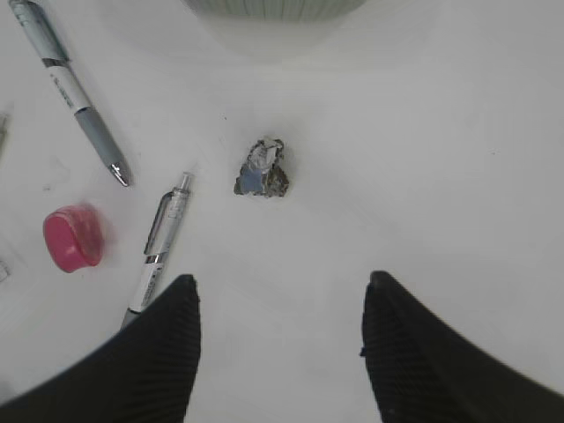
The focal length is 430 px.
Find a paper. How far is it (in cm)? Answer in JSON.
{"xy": [262, 170], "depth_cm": 25.6}
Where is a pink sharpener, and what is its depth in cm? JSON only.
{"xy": [73, 239], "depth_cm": 25.6}
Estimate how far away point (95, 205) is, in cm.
29.0
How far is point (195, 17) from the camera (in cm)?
29.0
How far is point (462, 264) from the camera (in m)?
0.297
